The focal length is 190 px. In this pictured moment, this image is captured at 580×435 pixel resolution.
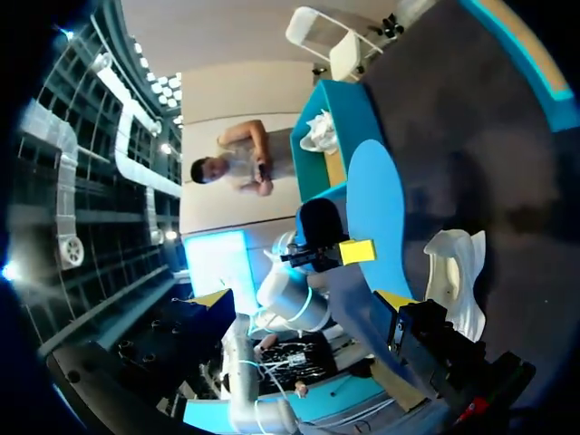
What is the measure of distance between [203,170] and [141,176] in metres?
3.91

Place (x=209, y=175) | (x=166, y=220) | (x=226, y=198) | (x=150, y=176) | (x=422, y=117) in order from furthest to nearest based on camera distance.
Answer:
(x=166, y=220) → (x=150, y=176) → (x=226, y=198) → (x=209, y=175) → (x=422, y=117)

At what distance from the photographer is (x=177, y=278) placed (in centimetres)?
472.9

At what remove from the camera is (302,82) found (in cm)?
208.2

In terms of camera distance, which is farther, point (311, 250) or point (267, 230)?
point (267, 230)

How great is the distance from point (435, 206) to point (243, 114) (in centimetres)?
256.2

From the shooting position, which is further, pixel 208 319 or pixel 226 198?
pixel 226 198

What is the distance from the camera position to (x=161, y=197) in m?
4.57

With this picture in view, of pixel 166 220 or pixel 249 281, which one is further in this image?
pixel 166 220

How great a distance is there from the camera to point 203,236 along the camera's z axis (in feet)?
5.63

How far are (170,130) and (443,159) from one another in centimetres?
635.0

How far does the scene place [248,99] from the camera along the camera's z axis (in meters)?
2.02

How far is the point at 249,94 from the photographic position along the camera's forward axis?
77.76 inches

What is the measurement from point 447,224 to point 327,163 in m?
0.56

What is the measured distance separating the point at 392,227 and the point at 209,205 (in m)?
2.06

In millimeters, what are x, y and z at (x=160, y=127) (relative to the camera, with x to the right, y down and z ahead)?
(-4184, -2816, 3920)

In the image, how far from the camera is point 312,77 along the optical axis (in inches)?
81.07

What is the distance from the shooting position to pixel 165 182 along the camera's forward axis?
4.22 meters

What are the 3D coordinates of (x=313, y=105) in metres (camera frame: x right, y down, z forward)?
(0.031, -0.365, 0.513)

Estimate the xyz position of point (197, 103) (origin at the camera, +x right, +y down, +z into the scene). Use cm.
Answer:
(-133.9, -150.7, 178.9)

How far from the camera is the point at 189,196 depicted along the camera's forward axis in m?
1.88

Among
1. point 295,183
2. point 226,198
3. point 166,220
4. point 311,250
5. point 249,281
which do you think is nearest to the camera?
point 311,250

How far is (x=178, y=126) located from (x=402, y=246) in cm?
632.8
